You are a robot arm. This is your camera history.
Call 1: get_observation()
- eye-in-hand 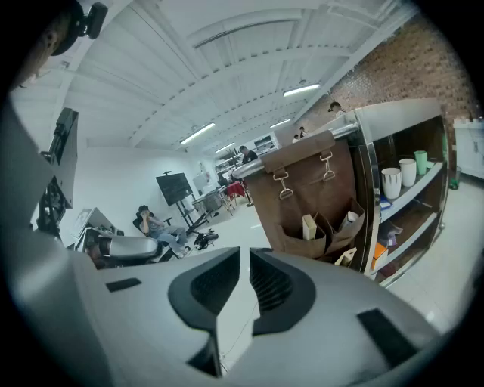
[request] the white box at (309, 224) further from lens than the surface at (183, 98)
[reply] No.
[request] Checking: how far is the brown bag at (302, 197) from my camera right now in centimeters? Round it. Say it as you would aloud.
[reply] Twenty-six centimetres.
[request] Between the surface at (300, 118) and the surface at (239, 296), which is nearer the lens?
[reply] The surface at (239, 296).
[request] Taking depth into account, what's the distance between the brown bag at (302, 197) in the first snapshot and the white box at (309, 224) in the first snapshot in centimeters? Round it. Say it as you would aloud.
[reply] Eight centimetres.
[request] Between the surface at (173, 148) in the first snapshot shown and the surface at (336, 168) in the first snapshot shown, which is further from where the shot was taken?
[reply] The surface at (173, 148) in the first snapshot shown.
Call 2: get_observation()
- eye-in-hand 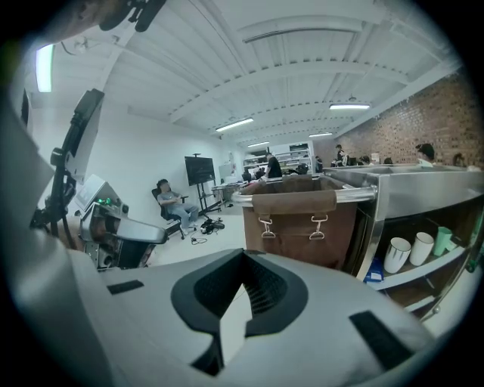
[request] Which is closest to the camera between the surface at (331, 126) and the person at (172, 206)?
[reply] The person at (172, 206).
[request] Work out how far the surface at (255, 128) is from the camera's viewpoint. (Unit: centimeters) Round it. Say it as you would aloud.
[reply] Four hundred forty-eight centimetres.
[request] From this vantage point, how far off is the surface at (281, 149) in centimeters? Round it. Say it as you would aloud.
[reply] Four hundred seventy-two centimetres.
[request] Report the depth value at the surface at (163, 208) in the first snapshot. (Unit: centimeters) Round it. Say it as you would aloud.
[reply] Two hundred eighty centimetres.
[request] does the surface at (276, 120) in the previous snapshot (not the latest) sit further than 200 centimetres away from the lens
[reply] Yes.
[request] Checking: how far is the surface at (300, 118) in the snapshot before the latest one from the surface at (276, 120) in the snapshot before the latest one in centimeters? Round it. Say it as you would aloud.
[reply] One hundred fourteen centimetres.
